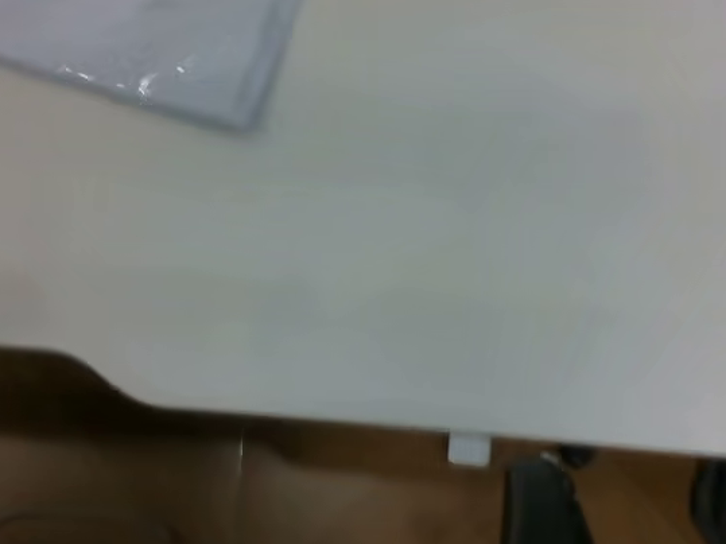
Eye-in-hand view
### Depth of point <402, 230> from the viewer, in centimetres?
About 45.6 cm

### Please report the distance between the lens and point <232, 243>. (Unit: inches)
About 17.8 in

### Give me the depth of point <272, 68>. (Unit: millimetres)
About 475 mm

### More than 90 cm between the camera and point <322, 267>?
No

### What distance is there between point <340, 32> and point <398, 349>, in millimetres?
About 188 mm

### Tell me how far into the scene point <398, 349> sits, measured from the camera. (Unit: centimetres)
About 44.2 cm

